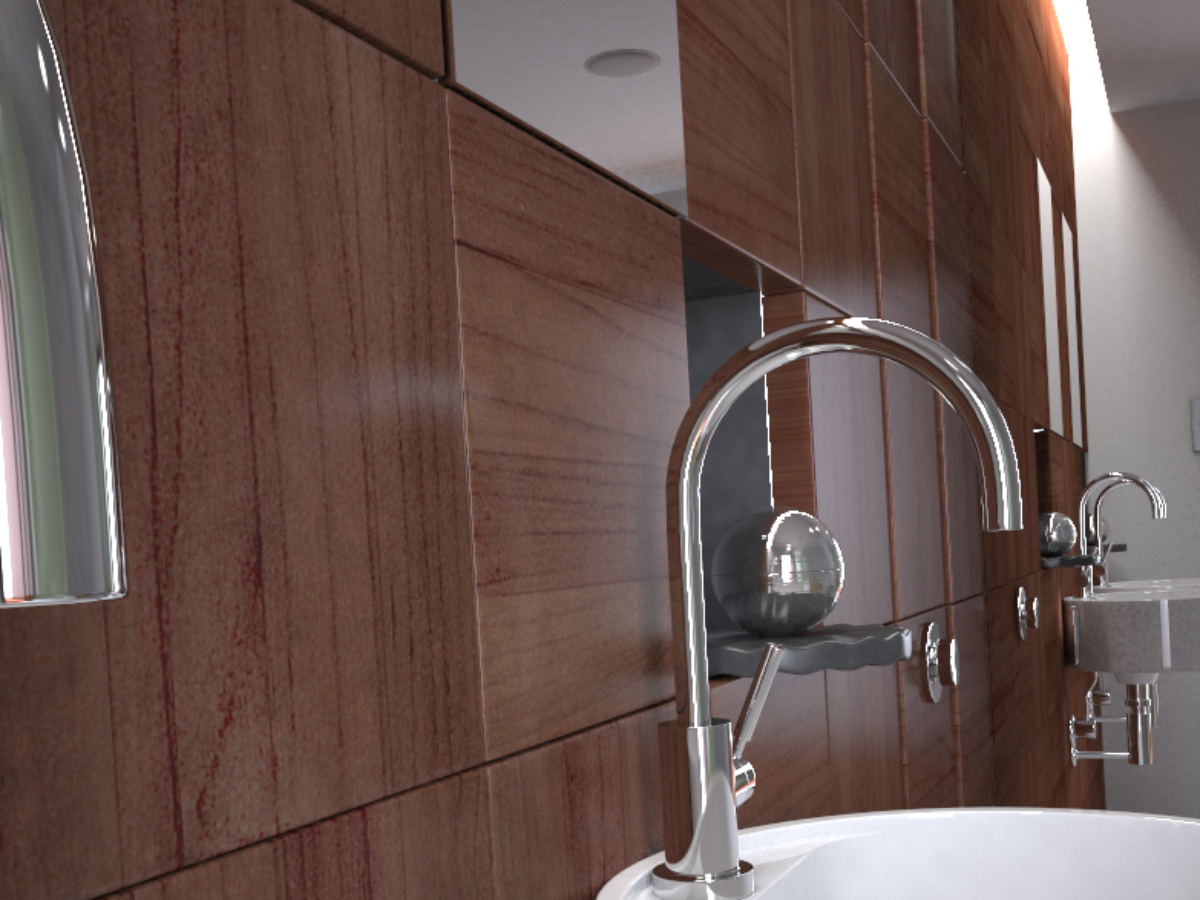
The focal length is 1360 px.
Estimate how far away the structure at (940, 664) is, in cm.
163.8
